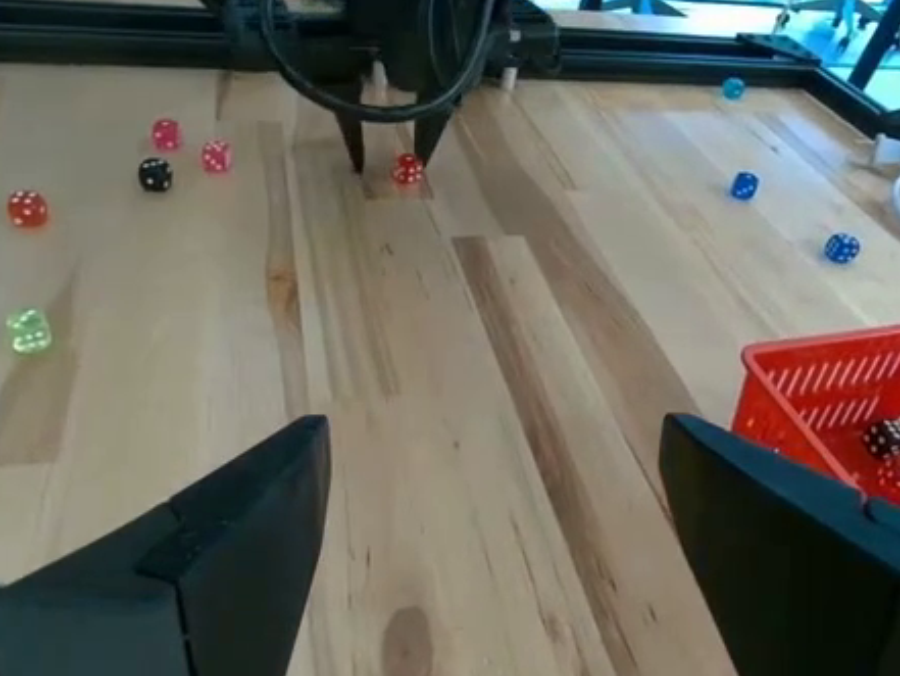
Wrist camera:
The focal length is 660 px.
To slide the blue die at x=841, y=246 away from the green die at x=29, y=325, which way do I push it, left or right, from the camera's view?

Right

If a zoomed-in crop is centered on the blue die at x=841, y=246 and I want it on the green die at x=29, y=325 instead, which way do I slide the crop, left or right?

Left

